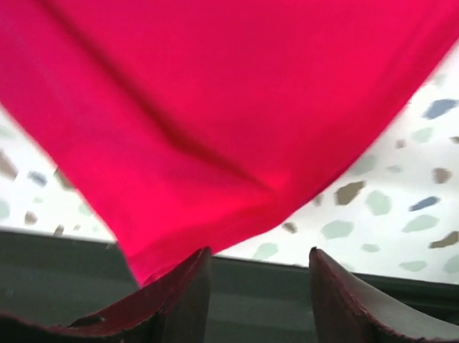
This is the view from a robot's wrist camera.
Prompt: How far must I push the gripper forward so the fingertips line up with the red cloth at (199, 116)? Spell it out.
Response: Three inches

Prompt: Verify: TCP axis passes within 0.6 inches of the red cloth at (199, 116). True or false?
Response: False

